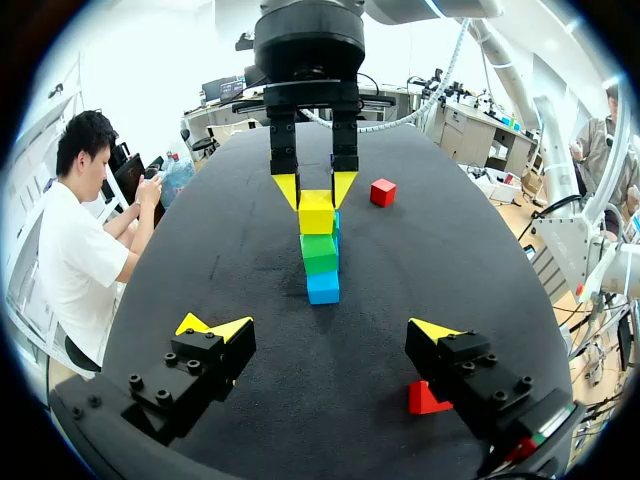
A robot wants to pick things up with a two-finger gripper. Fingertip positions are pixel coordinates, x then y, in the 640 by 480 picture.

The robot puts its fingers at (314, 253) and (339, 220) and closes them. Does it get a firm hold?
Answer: Yes

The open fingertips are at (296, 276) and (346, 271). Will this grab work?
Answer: Yes

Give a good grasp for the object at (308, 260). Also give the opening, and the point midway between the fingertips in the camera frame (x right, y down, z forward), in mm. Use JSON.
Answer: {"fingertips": [[294, 236], [340, 235]], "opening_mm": 44, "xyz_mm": [-12, -8, 200]}

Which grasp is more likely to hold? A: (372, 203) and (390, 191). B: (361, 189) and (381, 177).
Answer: A

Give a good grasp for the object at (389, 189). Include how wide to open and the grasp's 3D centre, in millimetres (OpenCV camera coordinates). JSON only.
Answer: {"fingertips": [[369, 189], [396, 205]], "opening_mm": 58, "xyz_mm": [86, -79, 333]}

